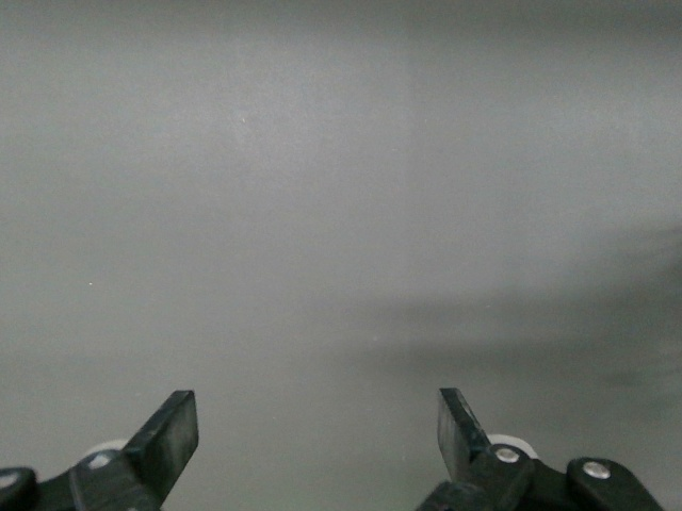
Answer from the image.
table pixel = (x=318, y=427)
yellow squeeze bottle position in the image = can't see any yellow squeeze bottle
